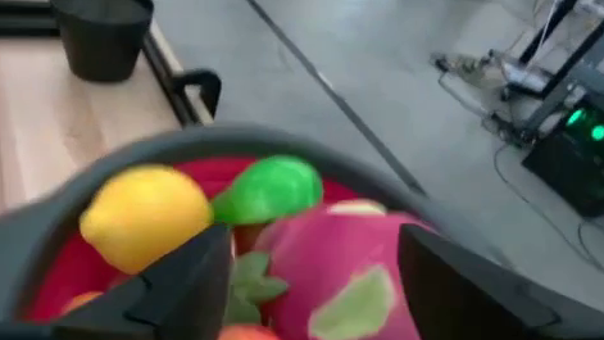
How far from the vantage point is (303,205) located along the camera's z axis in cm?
18.5

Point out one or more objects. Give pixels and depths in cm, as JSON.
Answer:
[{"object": "yellow fruit", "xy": [144, 214], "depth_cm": 15.1}, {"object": "big pink-red dragon fruit", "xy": [346, 289], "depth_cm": 13.0}]

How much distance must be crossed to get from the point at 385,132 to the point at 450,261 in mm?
2271

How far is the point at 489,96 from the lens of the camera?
122.47 inches

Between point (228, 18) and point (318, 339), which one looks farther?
point (228, 18)

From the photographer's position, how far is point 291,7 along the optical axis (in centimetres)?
308.1

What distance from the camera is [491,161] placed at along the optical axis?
247.4cm

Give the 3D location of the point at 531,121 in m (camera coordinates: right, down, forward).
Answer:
(1.483, -0.316, 2.782)

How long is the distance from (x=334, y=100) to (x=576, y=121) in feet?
4.447

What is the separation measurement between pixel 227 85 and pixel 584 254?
1976mm

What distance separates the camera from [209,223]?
6.78 inches

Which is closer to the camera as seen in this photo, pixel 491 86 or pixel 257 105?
pixel 257 105

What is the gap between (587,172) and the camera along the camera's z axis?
2.386 metres

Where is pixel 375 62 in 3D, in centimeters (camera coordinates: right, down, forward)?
(49.7, -73.9, 289.0)

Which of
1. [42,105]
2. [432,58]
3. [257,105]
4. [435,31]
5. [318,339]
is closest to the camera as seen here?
[318,339]

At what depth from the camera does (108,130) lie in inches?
18.80

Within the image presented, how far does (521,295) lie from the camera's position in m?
0.068

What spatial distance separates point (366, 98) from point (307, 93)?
0.380m
